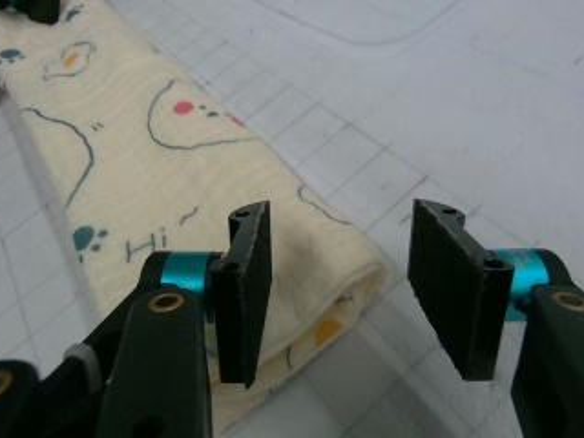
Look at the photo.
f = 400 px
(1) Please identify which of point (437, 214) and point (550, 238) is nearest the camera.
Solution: point (437, 214)
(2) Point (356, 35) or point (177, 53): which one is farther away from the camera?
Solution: point (177, 53)
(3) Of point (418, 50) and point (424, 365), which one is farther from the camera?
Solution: point (418, 50)
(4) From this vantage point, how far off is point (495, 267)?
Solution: 6.8 cm
